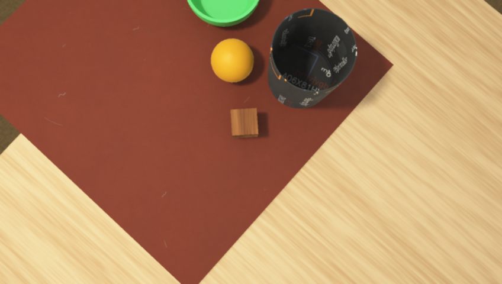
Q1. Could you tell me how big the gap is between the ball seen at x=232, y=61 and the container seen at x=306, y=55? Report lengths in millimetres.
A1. 20 mm

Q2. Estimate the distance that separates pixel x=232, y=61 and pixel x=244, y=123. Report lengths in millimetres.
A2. 80 mm

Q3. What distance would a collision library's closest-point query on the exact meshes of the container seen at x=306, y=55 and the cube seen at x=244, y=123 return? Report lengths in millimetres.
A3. 33 mm

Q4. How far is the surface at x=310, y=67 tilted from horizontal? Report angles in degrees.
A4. 0°

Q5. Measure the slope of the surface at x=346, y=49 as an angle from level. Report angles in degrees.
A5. 89°

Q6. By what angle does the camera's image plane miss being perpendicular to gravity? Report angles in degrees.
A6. 6°

